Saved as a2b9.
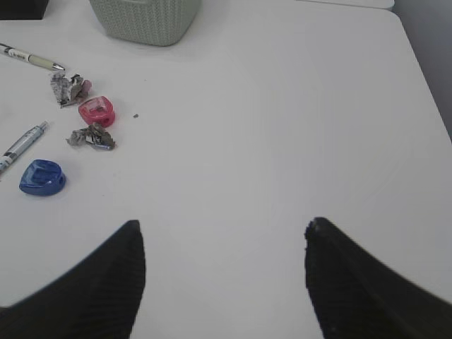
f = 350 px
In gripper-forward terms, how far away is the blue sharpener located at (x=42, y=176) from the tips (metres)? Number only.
0.229

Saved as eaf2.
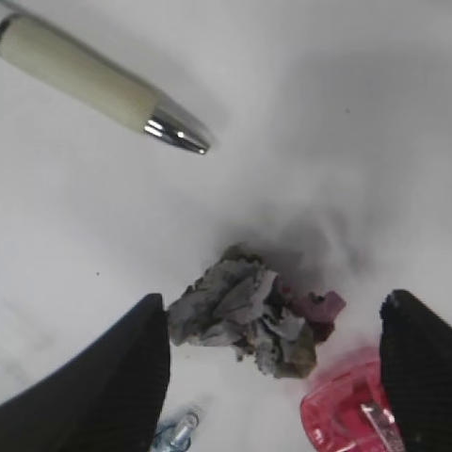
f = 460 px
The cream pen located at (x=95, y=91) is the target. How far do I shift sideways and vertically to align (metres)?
left by 0.043 / up by 0.052

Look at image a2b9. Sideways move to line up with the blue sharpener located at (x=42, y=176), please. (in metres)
left by 0.185

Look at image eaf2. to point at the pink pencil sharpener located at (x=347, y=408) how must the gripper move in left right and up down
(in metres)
right by 0.023 / down by 0.045

